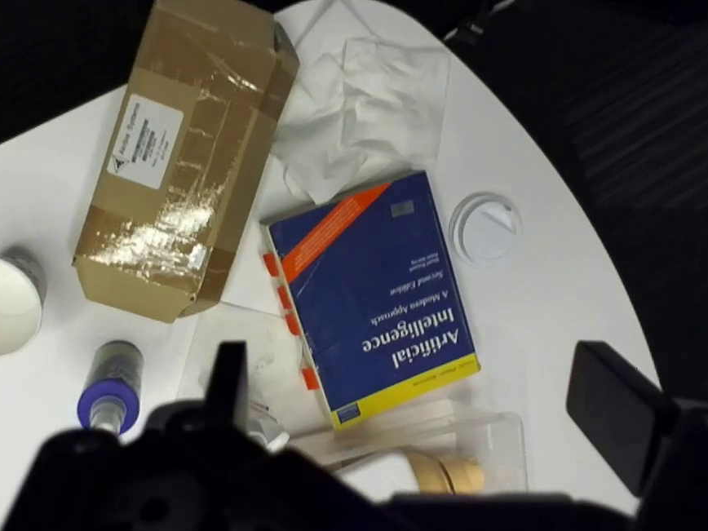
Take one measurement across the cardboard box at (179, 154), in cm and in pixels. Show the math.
Real span ≈ 14.6 cm
Edges: (113, 134), (260, 180)
Span in pixels = √((260 - 113)² + (180 - 134)²) = 154 px
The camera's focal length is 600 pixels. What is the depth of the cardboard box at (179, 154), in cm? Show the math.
Depth = focal length × real span / span in pixels = 600 × 14.6 / 154 = 56.9 cm
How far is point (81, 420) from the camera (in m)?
0.500
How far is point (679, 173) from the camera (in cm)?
165.2
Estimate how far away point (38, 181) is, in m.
0.587
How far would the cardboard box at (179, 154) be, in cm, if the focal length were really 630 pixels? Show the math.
Depth = focal length × real span / span in pixels = 630 × 14.6 / 154 = 59.7 cm
